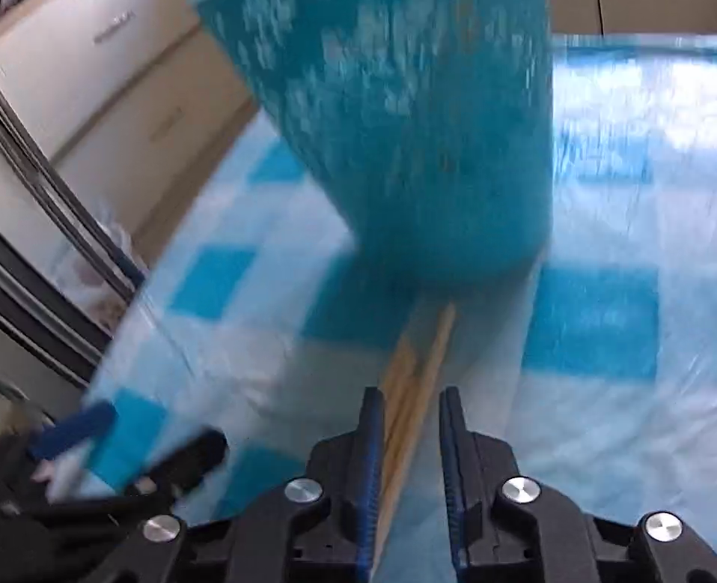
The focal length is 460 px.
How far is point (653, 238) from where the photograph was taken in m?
0.180

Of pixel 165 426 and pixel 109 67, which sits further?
pixel 109 67

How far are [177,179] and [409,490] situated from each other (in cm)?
130.4

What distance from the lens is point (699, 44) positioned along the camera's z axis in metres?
0.242

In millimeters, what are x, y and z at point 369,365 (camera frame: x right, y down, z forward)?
(5, 32, 200)

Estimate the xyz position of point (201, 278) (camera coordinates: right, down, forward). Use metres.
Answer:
(-0.102, -0.008, 0.287)

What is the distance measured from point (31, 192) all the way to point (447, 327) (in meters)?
0.568

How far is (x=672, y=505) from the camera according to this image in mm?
114

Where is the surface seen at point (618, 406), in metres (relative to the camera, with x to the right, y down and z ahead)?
(0.094, 0.043, 0.145)

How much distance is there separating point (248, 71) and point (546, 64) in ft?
0.330

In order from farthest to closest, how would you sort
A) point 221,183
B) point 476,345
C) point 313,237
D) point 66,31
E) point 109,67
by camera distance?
1. point 109,67
2. point 66,31
3. point 221,183
4. point 313,237
5. point 476,345

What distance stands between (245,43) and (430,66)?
2.23 inches

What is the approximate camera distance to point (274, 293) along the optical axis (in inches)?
9.94

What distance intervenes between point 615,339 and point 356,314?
119 millimetres

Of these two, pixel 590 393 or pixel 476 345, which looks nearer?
pixel 590 393

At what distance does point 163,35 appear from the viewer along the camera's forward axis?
1.083 meters

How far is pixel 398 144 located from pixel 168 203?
4.127 ft

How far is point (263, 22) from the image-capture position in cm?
11.2

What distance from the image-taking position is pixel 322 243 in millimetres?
263

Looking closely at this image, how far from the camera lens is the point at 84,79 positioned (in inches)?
35.76

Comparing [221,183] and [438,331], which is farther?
[221,183]

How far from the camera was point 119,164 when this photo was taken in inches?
42.24

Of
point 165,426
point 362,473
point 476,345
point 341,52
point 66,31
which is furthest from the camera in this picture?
point 66,31
